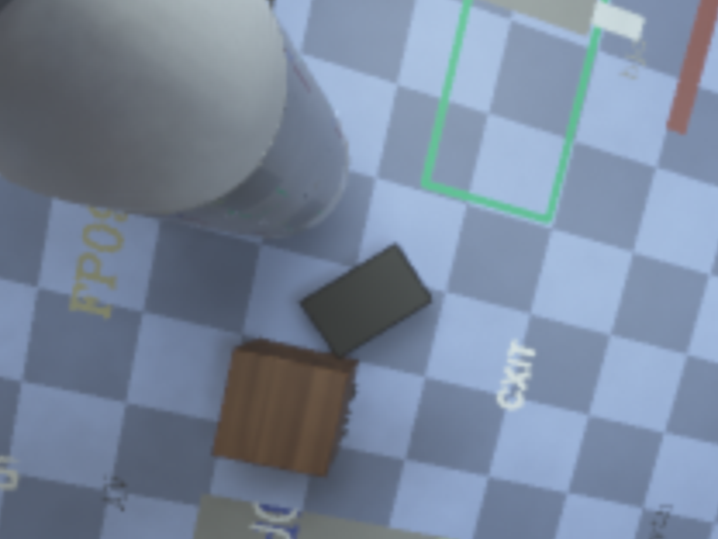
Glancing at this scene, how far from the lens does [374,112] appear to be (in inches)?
10.71

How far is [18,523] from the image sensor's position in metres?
0.287

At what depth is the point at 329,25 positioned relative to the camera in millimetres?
274

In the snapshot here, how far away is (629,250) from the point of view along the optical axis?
261 mm

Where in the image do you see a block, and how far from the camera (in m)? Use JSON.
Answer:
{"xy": [284, 405], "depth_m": 0.238}

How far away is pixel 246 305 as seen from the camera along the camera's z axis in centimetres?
27.7
